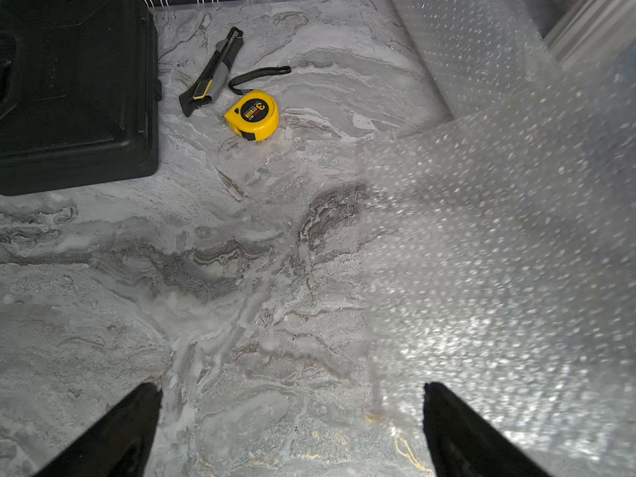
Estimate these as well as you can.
Reading the photo left to right like a line of English text, do you come to the bubble wrap located at x=596, y=378 before or after the photo's centre? Return JSON.
Answer:
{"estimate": "after"}
Judging by the camera image, is 'the gripper is not to the right of the yellow tape measure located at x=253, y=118' false or true? Return JSON.
Answer:
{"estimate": "false"}
Is the part of the bubble wrap located at x=596, y=378 lost if only the right half of the frame is kept? Return JSON.
Answer:
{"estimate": "no"}
